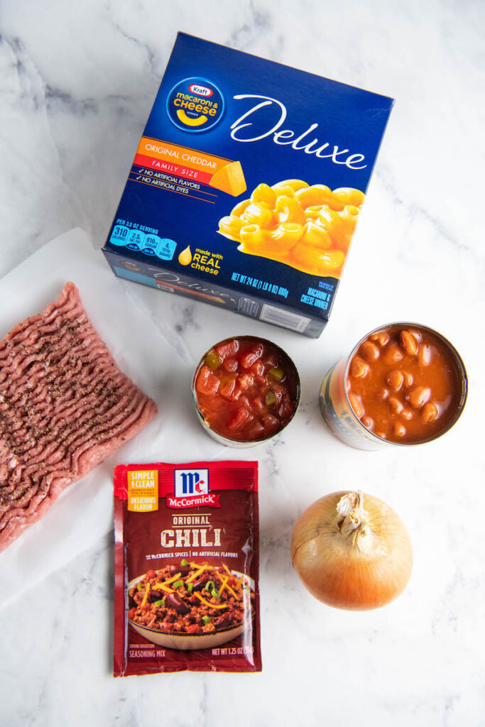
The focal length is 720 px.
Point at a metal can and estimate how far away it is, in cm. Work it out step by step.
Position in the image: (349, 417)
Edges: (324, 418), (461, 361)
Span in pixels = √((461 − 324)² + (418 − 361)²) = 148 px
Actual span ≈ 9.6 cm
Distance = focal length × actual span ÷ span in pixels = 720 × 9.6 ÷ 148 = 46.7 cm
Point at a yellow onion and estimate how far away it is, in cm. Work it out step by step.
Position in the image: (352, 551)
Edges: (302, 513), (402, 588)
Span in pixels = √((402 − 302)² + (588 − 513)²) = 125 px
Actual span ≈ 7.9 cm
Distance = focal length × actual span ÷ span in pixels = 720 × 7.9 ÷ 125 = 45.5 cm
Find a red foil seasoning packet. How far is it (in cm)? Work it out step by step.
Position in the image: (186, 568)
Edges: (184, 669), (189, 463)
Span in pixels = √((189 − 184)² + (669 − 463)²) = 206 px
Actual span ≈ 14.2 cm
Distance = focal length × actual span ÷ span in pixels = 720 × 14.2 ÷ 206 = 49.6 cm
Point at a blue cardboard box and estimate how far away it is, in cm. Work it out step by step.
Position in the image: (247, 185)
Edges: (208, 301), (289, 67)
Span in pixels = √((289 − 208)² + (301 − 67)²) = 248 px
Actual span ≈ 16.3 cm
Distance = focal length × actual span ÷ span in pixels = 720 × 16.3 ÷ 248 = 47.3 cm
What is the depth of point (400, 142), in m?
0.561
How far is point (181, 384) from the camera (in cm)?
52.0
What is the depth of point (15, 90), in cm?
54.7
